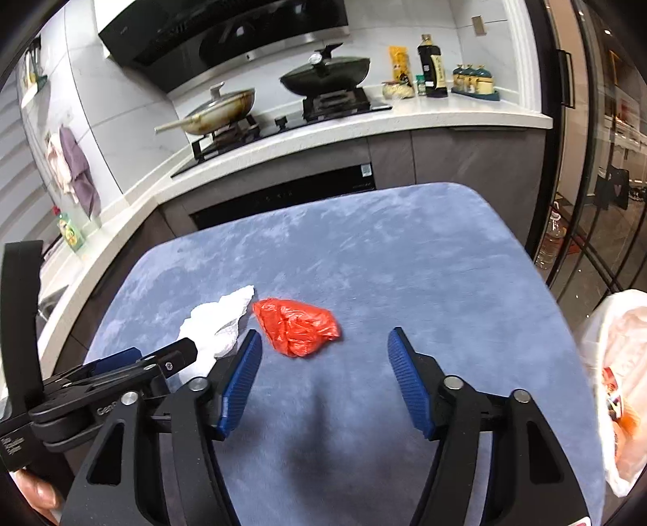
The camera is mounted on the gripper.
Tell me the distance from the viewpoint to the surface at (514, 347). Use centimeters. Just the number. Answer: 16
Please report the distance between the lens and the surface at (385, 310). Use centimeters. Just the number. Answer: 23
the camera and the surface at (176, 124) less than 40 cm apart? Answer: no
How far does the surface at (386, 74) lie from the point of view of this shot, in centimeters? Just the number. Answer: 83
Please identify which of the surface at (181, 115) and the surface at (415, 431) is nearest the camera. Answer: surface at (415, 431)
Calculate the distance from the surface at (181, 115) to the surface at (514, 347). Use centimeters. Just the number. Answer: 147
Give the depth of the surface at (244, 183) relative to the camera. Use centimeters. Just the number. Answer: 66
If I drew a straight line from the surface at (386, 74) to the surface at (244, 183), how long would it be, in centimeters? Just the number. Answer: 82
